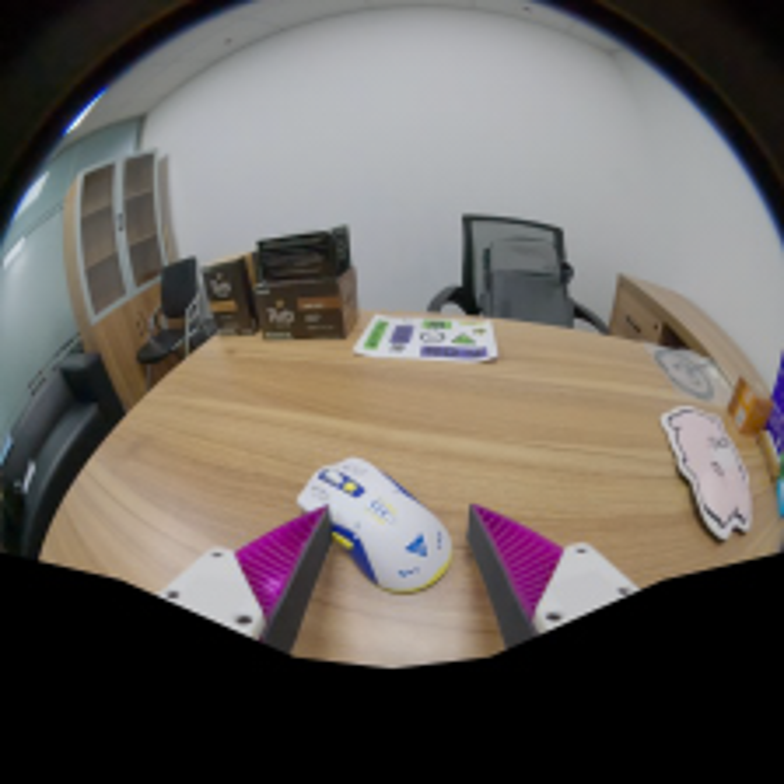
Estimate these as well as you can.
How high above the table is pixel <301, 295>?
7.6 cm.
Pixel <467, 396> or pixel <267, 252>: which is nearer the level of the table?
Pixel <467, 396>.
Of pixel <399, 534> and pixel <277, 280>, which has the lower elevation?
Pixel <399, 534>.
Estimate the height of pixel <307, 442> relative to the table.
0.0 cm.
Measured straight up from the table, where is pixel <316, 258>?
12.8 cm.
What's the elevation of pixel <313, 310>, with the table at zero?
5.1 cm.
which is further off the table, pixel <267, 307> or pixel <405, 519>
Pixel <267, 307>.
